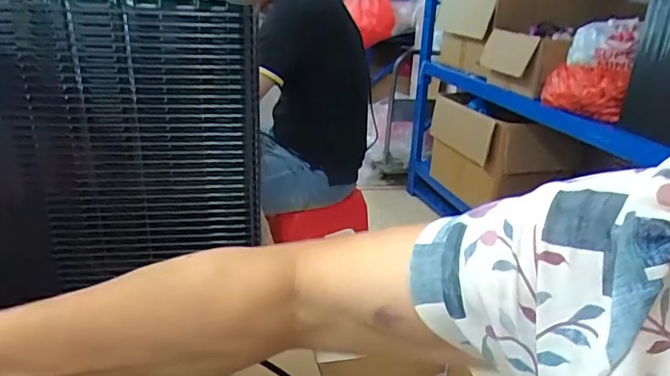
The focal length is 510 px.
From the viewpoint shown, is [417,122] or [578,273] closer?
[578,273]

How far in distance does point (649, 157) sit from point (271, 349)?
1320 millimetres

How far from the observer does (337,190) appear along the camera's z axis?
4.415 ft

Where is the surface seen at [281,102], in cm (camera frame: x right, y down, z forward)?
(-13.9, -22.2, 134.0)

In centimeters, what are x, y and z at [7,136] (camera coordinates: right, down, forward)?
(-26.0, -4.1, 40.8)

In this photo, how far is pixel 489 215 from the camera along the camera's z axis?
0.972ft

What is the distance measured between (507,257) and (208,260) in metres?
0.181

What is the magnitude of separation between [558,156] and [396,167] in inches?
37.67

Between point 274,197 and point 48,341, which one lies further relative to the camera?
point 274,197

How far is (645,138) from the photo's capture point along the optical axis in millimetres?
1306

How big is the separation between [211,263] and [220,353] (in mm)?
59

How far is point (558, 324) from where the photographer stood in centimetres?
25.0

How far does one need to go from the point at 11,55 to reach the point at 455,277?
363mm

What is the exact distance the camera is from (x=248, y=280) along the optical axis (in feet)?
1.070

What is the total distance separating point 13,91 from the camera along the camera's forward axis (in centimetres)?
39.8

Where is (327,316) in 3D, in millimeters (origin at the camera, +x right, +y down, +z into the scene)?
(-5, 84, 335)

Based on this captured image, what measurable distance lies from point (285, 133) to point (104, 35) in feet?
3.617

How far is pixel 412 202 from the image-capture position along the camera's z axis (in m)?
2.541

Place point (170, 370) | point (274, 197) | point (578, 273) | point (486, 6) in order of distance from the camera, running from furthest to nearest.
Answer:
point (486, 6), point (274, 197), point (170, 370), point (578, 273)

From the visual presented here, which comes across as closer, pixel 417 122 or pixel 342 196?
pixel 342 196

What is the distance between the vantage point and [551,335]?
0.252 meters

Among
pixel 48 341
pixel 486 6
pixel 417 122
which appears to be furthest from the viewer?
pixel 417 122

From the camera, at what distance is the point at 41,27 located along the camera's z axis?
15.16 inches
